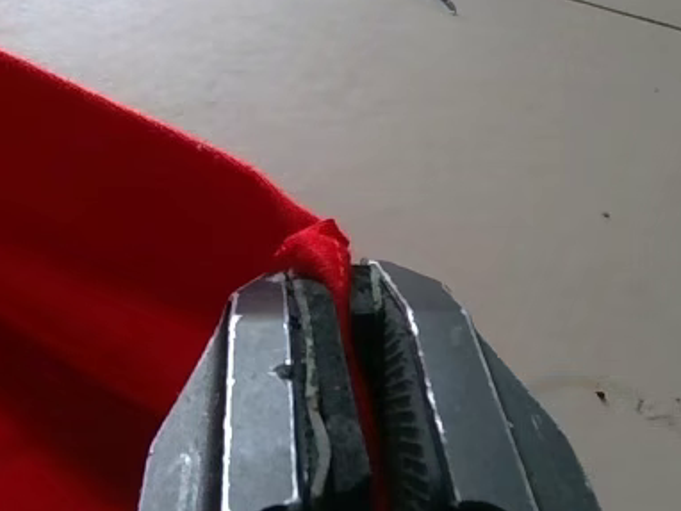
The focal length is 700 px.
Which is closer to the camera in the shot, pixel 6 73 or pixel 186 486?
pixel 186 486

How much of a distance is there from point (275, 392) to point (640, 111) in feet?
0.51

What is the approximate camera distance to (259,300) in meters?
0.08

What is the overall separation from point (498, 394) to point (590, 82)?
0.14 metres

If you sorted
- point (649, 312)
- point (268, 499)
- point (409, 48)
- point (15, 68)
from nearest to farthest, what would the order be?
1. point (268, 499)
2. point (15, 68)
3. point (649, 312)
4. point (409, 48)

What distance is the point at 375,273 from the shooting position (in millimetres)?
90

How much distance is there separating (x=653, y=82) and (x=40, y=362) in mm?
168

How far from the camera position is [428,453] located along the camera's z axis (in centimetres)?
6.5

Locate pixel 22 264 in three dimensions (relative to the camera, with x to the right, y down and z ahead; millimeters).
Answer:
(-58, 2, 123)

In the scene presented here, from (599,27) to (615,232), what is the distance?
0.246 ft

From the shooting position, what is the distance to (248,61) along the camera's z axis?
178 millimetres

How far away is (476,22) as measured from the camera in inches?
7.84

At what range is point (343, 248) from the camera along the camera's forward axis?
0.10m

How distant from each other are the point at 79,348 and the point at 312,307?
0.06 m

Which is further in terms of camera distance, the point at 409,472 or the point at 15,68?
the point at 15,68

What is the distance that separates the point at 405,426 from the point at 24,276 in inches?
3.27

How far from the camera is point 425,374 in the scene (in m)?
0.07

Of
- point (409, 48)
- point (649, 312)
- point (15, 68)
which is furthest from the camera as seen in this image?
point (409, 48)

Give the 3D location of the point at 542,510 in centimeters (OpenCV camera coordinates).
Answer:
(1.7, 2.1, 6.2)

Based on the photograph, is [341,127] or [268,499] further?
[341,127]

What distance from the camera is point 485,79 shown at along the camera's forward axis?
18.6 centimetres

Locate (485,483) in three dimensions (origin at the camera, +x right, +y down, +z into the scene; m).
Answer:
(0.012, 0.019, 0.063)

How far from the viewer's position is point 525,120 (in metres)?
0.18
